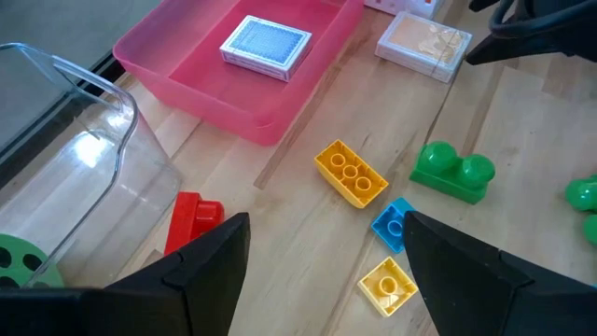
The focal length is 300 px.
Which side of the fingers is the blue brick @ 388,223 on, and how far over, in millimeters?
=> right: 63 mm
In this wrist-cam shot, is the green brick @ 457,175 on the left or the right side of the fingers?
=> right
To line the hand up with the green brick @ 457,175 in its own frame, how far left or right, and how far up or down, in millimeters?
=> right: 125 mm, down: 38 mm
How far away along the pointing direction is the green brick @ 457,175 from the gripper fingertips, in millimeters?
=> 148 mm
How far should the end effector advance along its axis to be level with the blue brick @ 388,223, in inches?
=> 5.0 in
